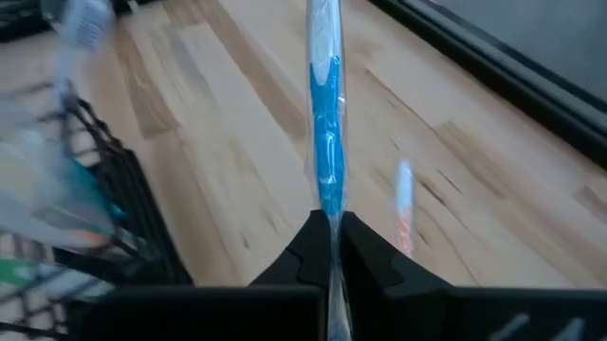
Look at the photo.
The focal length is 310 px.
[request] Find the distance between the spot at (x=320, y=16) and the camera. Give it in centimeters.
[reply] 12.7 cm
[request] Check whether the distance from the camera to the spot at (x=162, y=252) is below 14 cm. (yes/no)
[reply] no
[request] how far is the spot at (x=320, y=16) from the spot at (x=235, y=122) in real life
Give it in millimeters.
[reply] 217 mm
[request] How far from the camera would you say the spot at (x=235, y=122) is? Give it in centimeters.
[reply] 32.9 cm
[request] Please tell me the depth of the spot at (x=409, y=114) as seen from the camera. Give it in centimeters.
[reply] 32.5 cm
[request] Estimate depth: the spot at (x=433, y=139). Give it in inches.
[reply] 12.0 in
